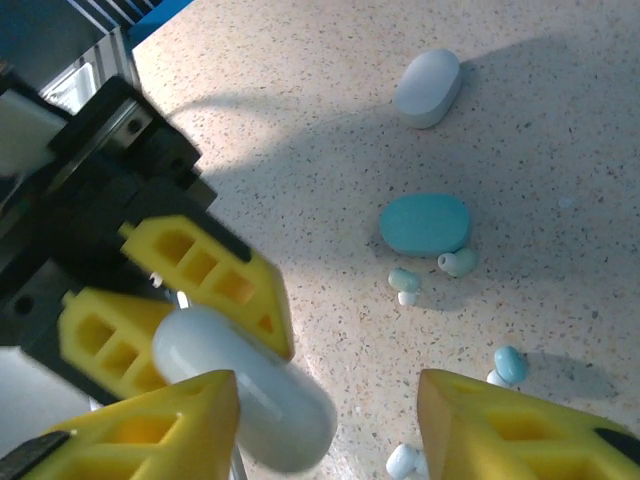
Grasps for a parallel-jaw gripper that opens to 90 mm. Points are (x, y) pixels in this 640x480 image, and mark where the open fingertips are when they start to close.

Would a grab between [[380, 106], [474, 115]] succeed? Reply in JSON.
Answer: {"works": true}

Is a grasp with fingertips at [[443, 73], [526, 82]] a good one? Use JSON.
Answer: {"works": false, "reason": "finger_hits_object"}

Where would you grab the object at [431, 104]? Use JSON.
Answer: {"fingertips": [[400, 72], [453, 131]]}

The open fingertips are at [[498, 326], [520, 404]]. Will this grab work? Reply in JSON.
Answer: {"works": true}

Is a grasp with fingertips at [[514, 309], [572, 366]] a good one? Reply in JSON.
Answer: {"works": false, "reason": "misses"}

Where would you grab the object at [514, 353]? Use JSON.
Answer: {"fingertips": [[483, 337], [539, 395]]}

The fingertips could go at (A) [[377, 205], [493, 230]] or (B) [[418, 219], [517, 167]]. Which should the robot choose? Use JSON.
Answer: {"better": "A", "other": "finger_hits_object"}

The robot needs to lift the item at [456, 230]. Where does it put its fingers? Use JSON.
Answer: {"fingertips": [[413, 276], [452, 190]]}

